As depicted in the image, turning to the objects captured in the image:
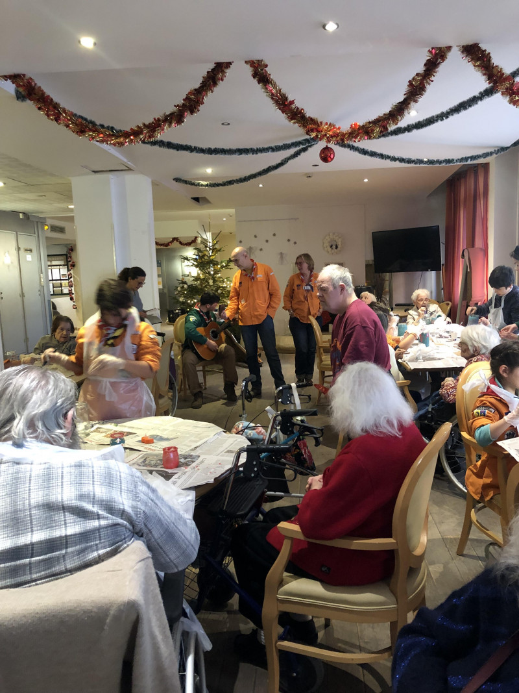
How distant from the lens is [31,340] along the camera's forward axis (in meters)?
10.4

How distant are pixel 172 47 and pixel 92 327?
1815 millimetres

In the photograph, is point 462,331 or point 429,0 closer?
point 429,0

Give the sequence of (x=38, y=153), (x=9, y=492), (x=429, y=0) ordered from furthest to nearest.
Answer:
(x=38, y=153)
(x=429, y=0)
(x=9, y=492)

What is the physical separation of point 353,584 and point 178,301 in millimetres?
8057

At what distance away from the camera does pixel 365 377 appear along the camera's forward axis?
1626mm

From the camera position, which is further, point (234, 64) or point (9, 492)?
point (234, 64)

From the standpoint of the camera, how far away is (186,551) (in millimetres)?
1254

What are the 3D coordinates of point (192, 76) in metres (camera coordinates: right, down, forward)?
(-0.51, -2.03, 3.58)

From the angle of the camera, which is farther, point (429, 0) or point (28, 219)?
point (28, 219)

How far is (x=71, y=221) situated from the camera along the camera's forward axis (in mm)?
12719

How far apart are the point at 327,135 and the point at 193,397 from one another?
334cm

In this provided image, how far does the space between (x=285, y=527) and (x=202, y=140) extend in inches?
180

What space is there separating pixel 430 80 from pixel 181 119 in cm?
187

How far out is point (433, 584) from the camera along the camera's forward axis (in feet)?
7.39

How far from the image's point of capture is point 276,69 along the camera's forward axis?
138 inches

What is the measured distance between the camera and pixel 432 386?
4.03 meters

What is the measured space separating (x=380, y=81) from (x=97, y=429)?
3.38m

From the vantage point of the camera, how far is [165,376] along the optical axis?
409 cm

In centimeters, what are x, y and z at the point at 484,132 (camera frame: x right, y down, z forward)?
(247, -234, 521)

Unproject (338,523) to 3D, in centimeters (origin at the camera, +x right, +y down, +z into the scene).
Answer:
(24, 55, 148)

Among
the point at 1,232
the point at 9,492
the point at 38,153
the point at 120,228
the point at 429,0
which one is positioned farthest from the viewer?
the point at 1,232

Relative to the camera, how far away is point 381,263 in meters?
9.88
